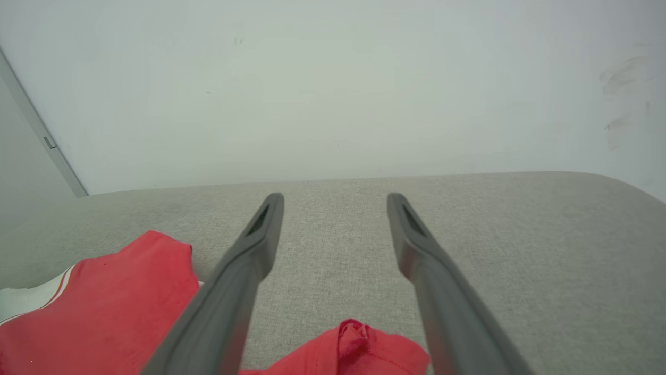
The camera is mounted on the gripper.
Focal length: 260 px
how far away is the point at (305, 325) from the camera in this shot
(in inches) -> Somewhere near 8.3 inches.
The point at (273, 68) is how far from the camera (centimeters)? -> I'd say 54.8 centimeters.
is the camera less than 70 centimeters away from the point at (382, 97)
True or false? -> True
